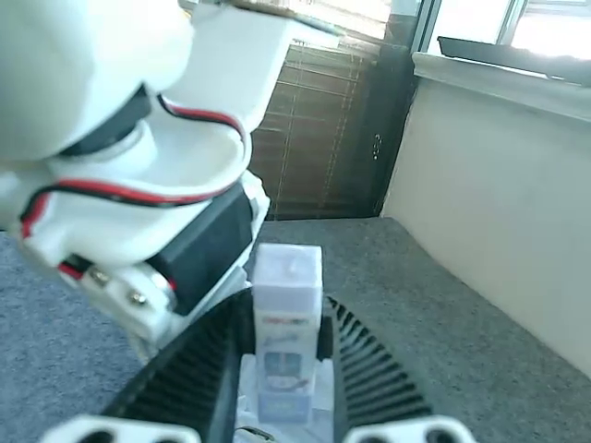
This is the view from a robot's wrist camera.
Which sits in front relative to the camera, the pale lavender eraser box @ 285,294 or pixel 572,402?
the pale lavender eraser box @ 285,294
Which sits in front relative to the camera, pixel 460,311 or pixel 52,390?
pixel 52,390
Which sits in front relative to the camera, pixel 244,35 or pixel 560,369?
pixel 244,35
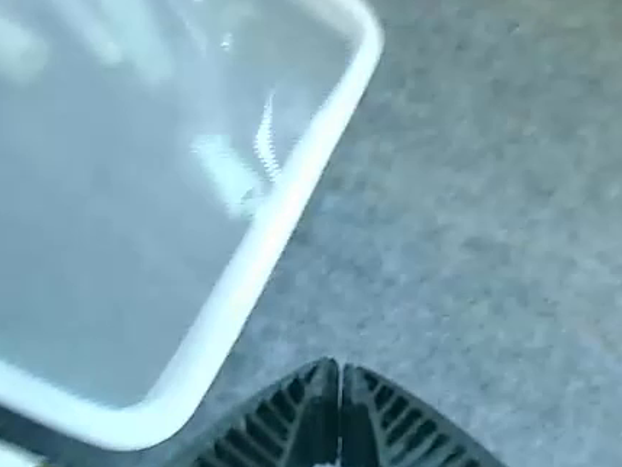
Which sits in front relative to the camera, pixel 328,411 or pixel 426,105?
pixel 328,411
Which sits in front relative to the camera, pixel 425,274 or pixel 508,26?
pixel 425,274
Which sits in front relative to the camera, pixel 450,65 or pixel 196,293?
pixel 196,293
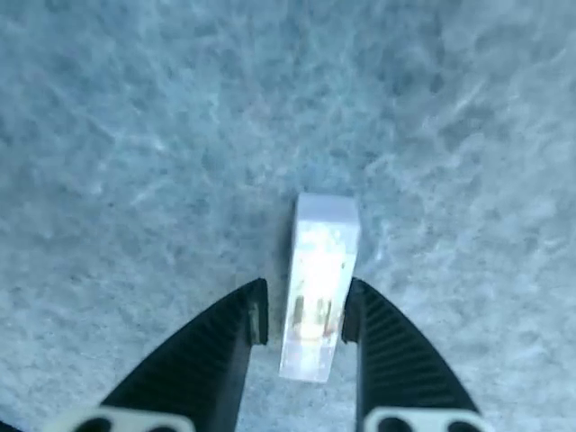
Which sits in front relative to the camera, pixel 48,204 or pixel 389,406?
pixel 389,406
